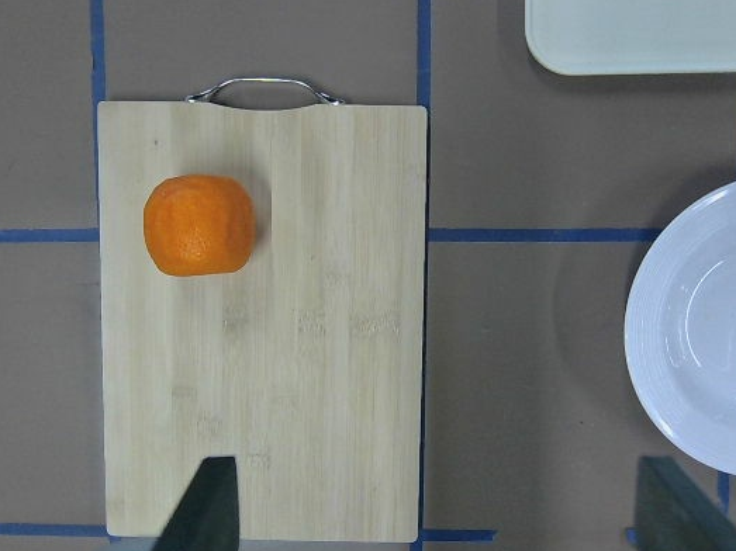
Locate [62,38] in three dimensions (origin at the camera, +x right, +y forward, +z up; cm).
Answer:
(-22.7, 48.0, 17.6)

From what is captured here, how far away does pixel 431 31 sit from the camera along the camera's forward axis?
1.559 feet

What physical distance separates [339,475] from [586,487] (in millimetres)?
195

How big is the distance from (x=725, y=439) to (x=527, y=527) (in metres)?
0.17

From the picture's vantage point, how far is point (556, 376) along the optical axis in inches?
20.02

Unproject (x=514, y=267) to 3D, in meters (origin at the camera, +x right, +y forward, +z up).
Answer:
(0.112, 0.498, 0.006)

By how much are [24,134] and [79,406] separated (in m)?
0.21

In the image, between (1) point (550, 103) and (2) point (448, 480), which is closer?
(1) point (550, 103)

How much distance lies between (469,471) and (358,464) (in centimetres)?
8.8

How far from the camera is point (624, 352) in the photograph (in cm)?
50.7

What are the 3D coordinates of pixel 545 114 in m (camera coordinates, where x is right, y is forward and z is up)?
(0.132, 0.482, 0.120)

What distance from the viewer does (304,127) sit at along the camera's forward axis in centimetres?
47.7

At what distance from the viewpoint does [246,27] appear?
477mm

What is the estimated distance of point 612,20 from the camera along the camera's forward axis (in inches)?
18.49

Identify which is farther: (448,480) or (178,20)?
(448,480)

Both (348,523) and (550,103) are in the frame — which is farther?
(348,523)

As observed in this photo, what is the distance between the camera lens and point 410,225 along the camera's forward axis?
0.48 meters

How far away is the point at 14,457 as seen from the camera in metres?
0.52

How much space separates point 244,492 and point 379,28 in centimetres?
36.8

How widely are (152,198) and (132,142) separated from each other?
0.256 feet

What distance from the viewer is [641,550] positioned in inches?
5.79
